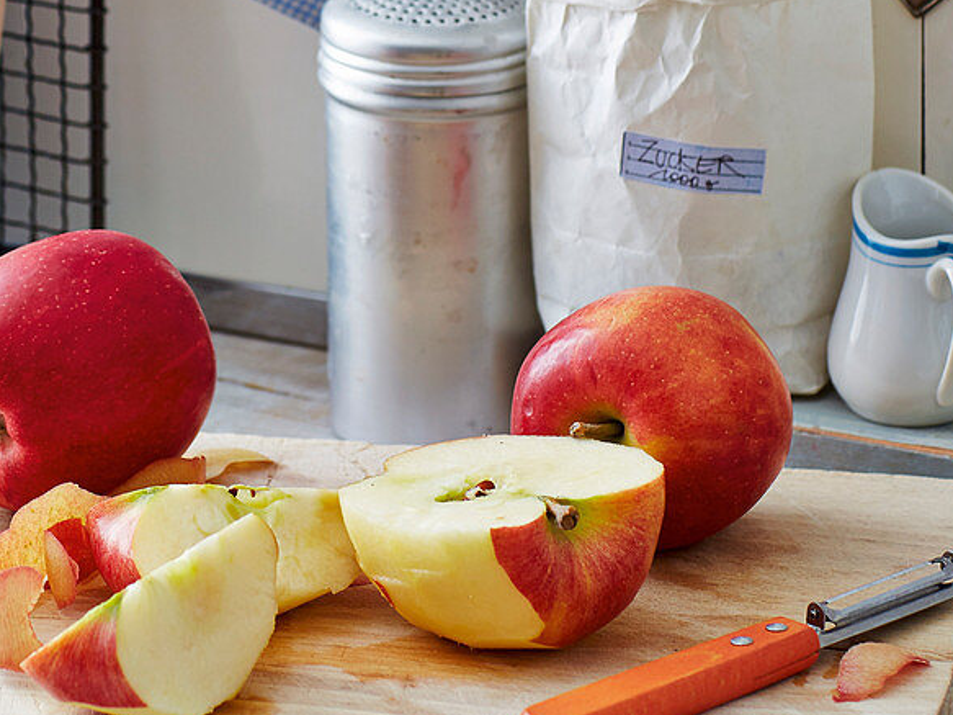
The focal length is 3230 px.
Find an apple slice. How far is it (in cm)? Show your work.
Pixel: (509, 535)
Opposite edges: (352, 539), (661, 524)
Apparent size = √((661 − 352)² + (539 − 524)²) = 309 px
Actual size ≈ 7.4 cm
Depth = focal length × actual size ÷ apparent size = 3230 × 7.4 ÷ 309 = 77.4 cm
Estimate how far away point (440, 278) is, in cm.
96.4
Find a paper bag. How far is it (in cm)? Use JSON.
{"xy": [697, 90], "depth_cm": 91.1}
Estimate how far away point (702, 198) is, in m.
0.921
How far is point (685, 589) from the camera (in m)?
0.813
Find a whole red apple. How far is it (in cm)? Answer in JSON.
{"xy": [62, 368], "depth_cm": 83.5}
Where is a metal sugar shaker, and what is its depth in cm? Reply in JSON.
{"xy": [425, 203], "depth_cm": 95.6}
